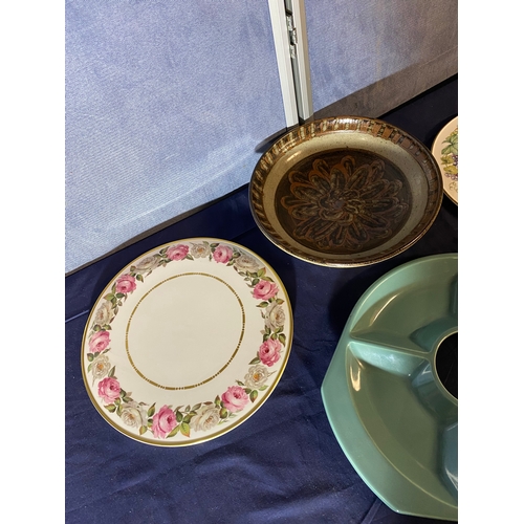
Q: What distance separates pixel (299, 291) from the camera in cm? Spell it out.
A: Ninety centimetres.
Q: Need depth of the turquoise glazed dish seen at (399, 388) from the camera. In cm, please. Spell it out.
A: Seventy-eight centimetres.
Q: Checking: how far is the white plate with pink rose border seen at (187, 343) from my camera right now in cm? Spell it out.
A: Eighty-six centimetres.
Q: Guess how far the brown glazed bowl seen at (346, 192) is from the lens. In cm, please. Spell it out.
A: Ninety-three centimetres.
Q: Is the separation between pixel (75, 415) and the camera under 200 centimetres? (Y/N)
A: Y.
